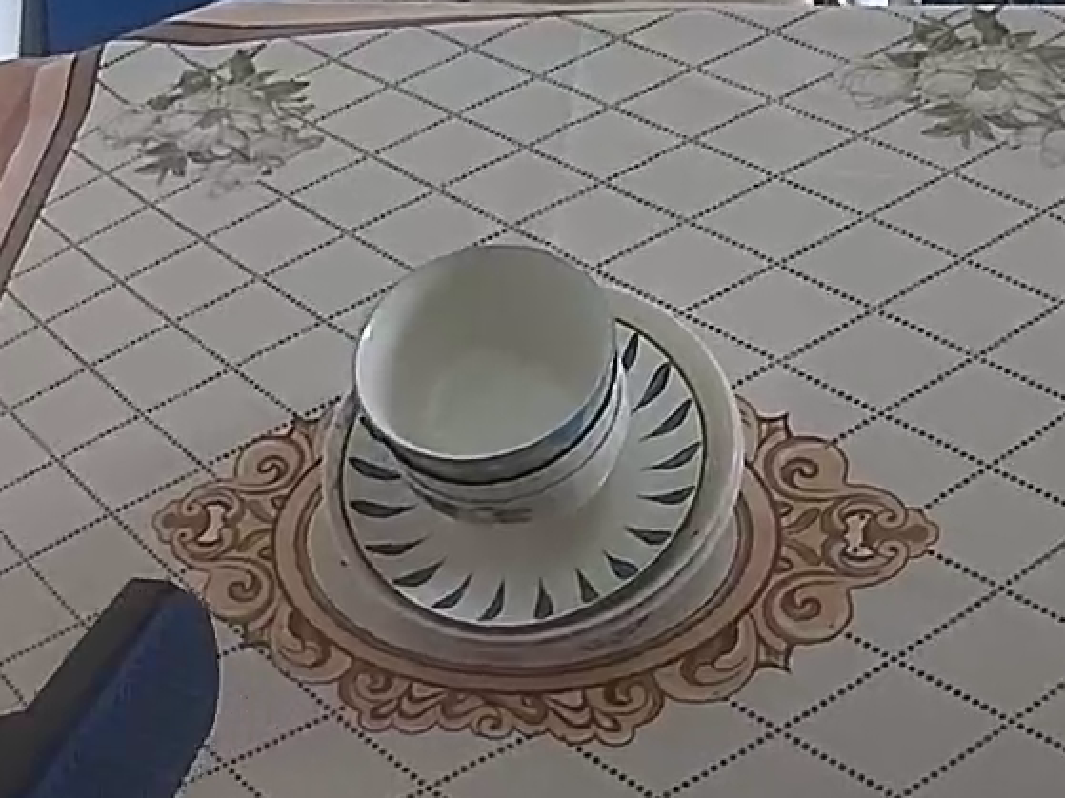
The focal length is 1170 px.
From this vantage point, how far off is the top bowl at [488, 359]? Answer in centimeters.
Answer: Around 51.4 cm
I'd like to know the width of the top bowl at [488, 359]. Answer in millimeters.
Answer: Around 115 mm
